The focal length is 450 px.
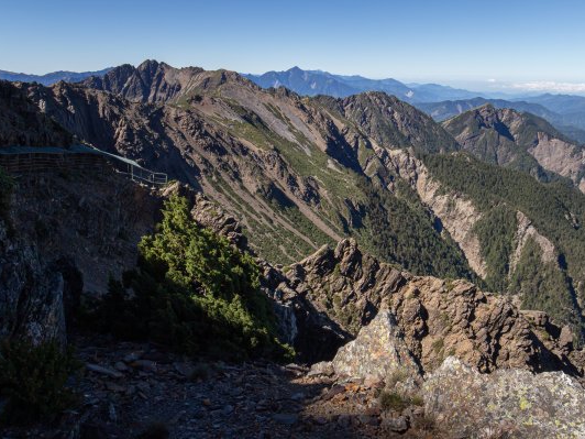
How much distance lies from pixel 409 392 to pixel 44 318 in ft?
40.9

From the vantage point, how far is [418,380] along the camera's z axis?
49.4ft

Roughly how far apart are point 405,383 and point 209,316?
11227 mm

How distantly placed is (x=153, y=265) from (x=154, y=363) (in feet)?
32.7

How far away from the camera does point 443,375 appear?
13.7m

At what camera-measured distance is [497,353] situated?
2354 inches

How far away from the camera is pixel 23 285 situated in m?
15.4

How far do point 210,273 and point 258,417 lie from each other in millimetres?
14745

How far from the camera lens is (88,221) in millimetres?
35764

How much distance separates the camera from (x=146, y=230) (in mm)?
42041

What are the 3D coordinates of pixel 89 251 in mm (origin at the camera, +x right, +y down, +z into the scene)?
(-15430, 2435, 34527)

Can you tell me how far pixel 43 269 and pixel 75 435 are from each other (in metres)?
8.46

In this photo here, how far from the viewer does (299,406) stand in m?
14.6

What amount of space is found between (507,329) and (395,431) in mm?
56974

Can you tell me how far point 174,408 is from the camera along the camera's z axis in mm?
14357

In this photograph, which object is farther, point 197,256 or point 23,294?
point 197,256

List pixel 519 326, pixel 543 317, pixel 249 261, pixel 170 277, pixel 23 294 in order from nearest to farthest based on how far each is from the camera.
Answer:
pixel 23 294 → pixel 170 277 → pixel 249 261 → pixel 519 326 → pixel 543 317

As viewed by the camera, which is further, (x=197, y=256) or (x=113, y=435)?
(x=197, y=256)

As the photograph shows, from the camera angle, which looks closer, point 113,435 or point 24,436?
point 24,436

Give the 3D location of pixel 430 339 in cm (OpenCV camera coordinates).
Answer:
(1917, 1666, 6168)

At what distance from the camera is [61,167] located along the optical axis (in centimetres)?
3624

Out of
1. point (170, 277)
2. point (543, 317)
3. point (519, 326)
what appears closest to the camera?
point (170, 277)

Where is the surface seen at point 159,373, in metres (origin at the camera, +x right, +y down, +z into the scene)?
(-4.94, 5.76, 16.87)
